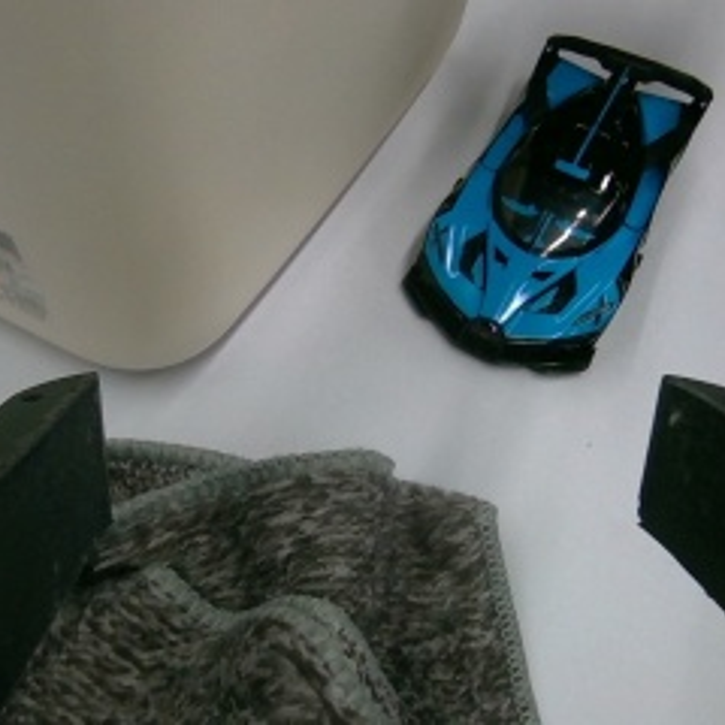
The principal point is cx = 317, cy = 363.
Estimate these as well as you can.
Tell me the coordinates of the blue toy car in the camera's frame of reference, where the axes are x right, y down, z forward, in inches. (2.5, -1.1, 8.3)
